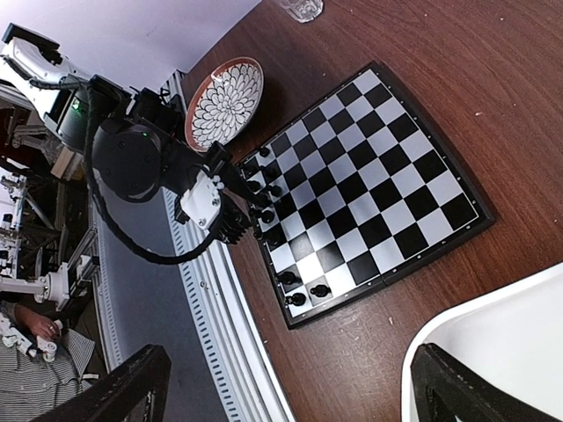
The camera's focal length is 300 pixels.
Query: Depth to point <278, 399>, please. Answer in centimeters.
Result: 36.5
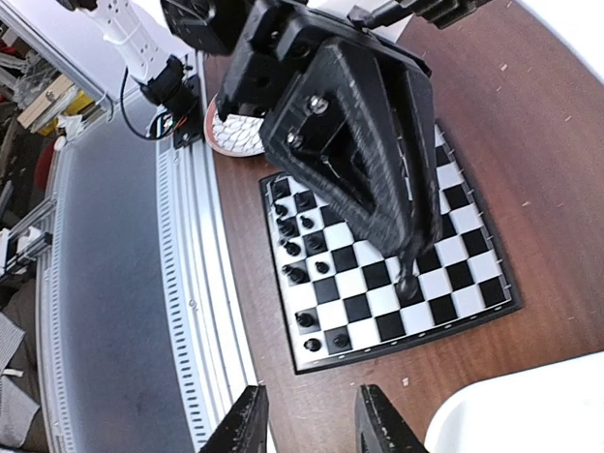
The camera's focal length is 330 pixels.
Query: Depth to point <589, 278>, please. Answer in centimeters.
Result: 30.0
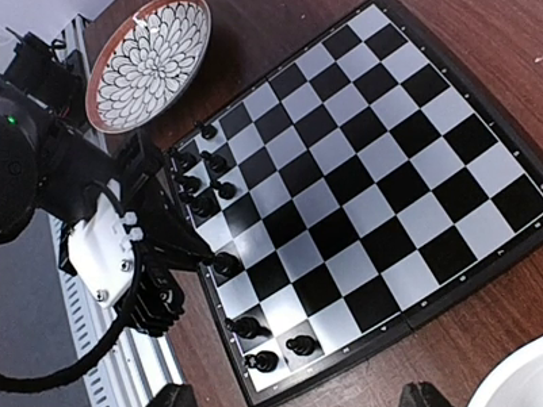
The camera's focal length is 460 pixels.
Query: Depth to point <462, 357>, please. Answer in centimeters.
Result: 28.7
